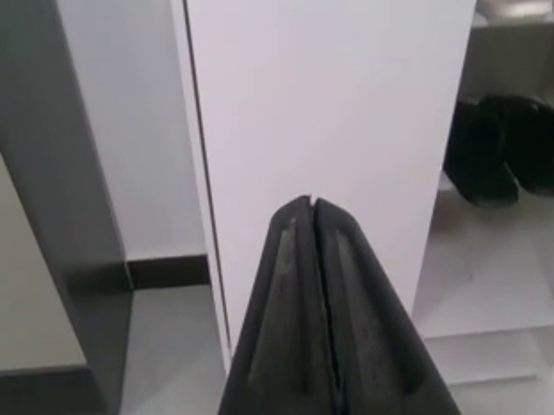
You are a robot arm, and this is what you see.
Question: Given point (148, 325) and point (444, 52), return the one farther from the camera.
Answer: point (148, 325)

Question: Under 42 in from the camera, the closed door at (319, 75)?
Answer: Yes.

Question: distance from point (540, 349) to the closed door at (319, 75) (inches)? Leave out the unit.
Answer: 26.5

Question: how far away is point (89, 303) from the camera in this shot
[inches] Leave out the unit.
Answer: 32.0

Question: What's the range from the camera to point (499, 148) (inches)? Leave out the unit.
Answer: 31.5

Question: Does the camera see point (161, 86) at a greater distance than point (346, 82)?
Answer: Yes.

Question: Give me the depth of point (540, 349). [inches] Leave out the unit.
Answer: 38.3

